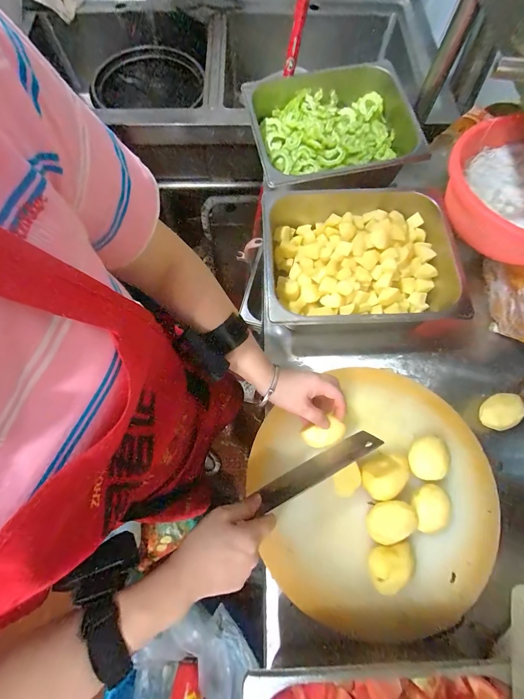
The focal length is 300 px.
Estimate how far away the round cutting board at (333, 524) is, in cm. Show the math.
Edges: (373, 368), (373, 642)
Real size ~ 37.4 cm
Apparent size = 642 - 368 = 274 px
Depth = focal length * real size / apparent size = 300 * 37.4 / 274 = 40.9 cm
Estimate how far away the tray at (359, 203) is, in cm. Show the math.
Edges: (263, 261), (458, 256)
Real size ~ 32.8 cm
Apparent size = sqrt((458 - 263)**2 + (261 - 256)**2) = 195 px
Depth = focal length * real size / apparent size = 300 * 32.8 / 195 = 50.5 cm
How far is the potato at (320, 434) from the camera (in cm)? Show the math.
Edges: (305, 443), (344, 423)
Real size ~ 6.1 cm
Apparent size = sqrt((344 - 305)**2 + (443 - 423)**2) = 44 px
Depth = focal length * real size / apparent size = 300 * 6.1 / 44 = 41.6 cm
